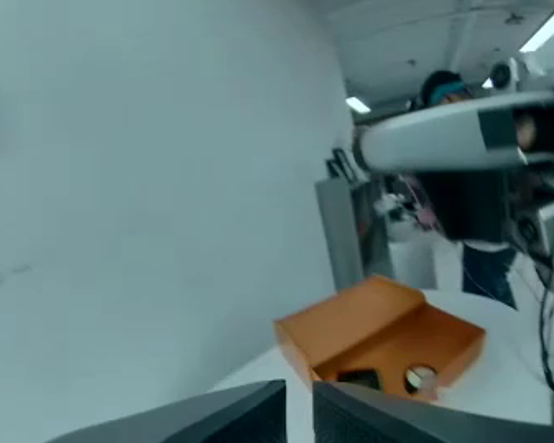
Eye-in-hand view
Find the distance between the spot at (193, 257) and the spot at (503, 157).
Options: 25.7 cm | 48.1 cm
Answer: 48.1 cm
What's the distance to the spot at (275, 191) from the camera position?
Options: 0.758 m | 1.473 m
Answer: 0.758 m
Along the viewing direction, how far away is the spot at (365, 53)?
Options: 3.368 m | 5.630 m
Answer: 3.368 m
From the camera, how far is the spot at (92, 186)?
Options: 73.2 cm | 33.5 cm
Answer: 33.5 cm
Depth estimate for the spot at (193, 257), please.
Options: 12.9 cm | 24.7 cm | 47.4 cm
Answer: 47.4 cm
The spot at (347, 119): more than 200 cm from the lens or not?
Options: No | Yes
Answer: No
